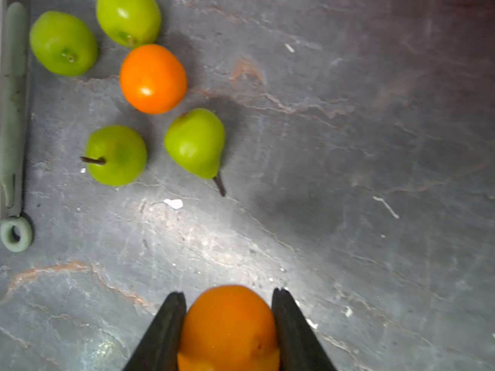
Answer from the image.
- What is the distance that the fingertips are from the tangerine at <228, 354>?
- Approximately 1.0 in.
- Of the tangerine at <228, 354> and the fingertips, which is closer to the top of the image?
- The fingertips.
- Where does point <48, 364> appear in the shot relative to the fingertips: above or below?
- Below.
